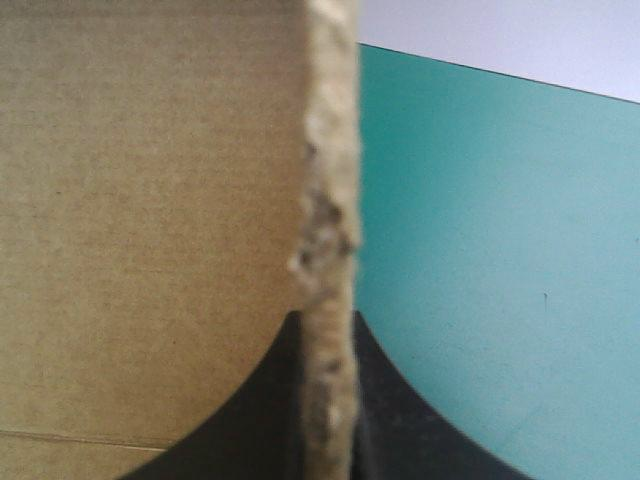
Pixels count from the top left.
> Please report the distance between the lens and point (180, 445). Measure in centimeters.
It's roughly 6.7 centimeters from the lens.
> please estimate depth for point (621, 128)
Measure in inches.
Its depth is about 17.8 inches.
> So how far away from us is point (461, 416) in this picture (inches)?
About 14.9 inches from the camera.
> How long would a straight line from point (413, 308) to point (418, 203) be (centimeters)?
It comes to 10.3 centimeters.
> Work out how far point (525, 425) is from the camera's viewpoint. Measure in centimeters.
The depth is 36.4 centimeters.
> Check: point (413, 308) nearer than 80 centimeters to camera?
yep
